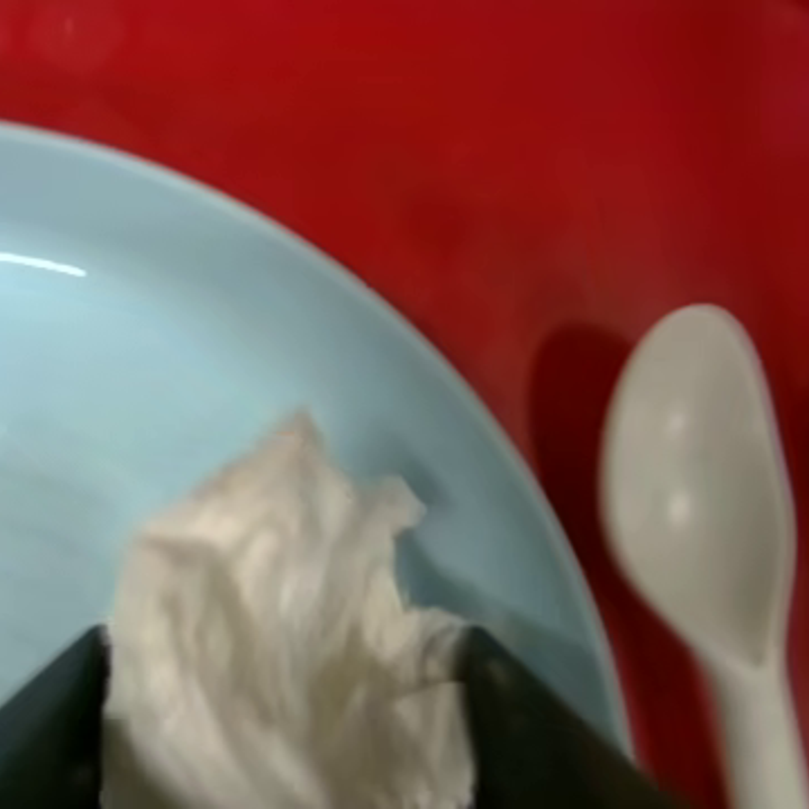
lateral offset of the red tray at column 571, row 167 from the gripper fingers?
Something like 48 millimeters right.

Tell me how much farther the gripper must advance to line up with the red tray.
61 millimeters more.

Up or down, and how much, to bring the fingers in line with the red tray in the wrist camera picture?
Go 54 millimeters up.

